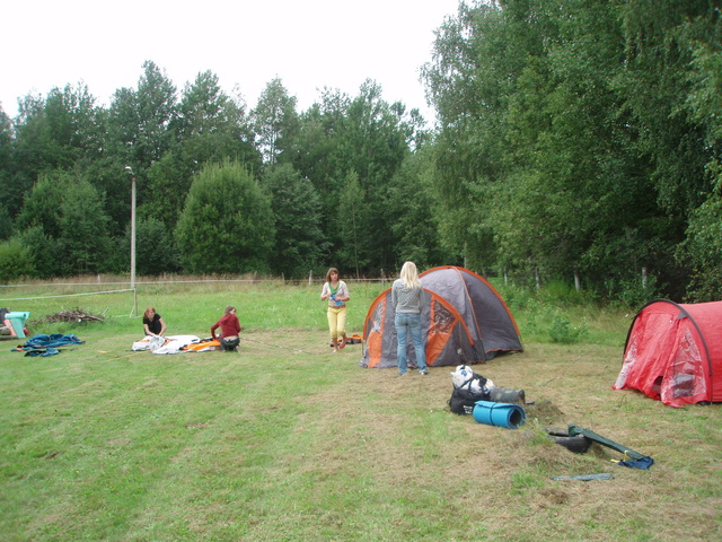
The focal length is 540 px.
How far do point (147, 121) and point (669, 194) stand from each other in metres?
46.6

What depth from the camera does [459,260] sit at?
5203cm

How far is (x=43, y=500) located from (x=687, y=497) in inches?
187

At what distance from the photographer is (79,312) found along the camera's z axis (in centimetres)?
1540

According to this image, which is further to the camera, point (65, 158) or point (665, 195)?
point (65, 158)

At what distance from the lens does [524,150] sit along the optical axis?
17469mm

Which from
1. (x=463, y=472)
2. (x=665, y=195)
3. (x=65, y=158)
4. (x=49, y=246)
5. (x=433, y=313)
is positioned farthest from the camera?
(x=65, y=158)

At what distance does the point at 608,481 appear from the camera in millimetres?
4195

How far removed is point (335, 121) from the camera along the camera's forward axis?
184ft

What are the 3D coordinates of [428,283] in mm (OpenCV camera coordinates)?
(1207, 233, 9734)

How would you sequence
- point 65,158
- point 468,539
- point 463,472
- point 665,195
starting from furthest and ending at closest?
point 65,158 > point 665,195 > point 463,472 > point 468,539

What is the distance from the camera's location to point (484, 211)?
22.7 meters

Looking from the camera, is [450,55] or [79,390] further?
[450,55]

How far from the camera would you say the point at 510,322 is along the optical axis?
999 cm

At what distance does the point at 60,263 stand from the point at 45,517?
39.1m

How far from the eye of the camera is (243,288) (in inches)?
1061

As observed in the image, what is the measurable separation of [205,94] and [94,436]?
49116 millimetres

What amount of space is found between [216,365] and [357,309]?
26.0ft

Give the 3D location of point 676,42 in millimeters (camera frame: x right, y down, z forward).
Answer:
(5906, -4279, 10141)

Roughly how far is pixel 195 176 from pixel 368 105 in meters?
18.0

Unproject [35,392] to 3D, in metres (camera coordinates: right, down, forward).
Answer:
(-4.52, 1.68, 7.51)

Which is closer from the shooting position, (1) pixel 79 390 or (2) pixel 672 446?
(2) pixel 672 446

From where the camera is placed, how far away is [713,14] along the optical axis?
339 inches
